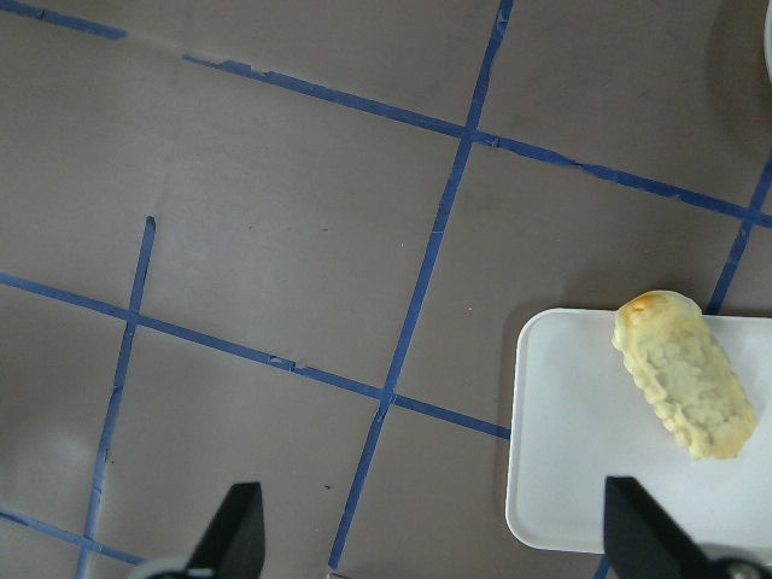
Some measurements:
How long is the bread @ column 677, row 362 in actual size? Give it in inches. Leave out the unit.
=> 5.9
How far is the bread @ column 677, row 362 from where the picture was taken? Give it in inches. Leave out the unit.
=> 16.7
Looking at the picture, what's the actual width of the bread @ column 677, row 362? Give it in inches. Leave out the unit.
=> 2.6
Depth reading at the plate @ column 585, row 427? Give it in inches. Leave out the unit.
=> 19.2
